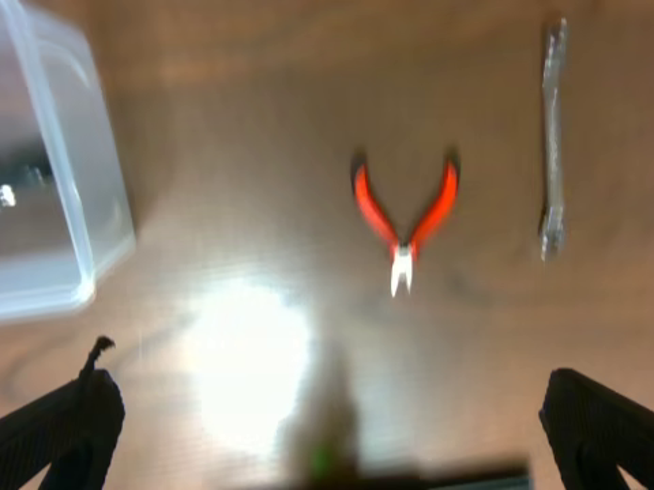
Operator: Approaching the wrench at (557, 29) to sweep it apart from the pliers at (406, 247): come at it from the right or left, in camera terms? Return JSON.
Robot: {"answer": "left"}
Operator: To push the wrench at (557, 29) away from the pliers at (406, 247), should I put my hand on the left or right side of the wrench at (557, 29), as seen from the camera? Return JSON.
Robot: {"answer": "left"}
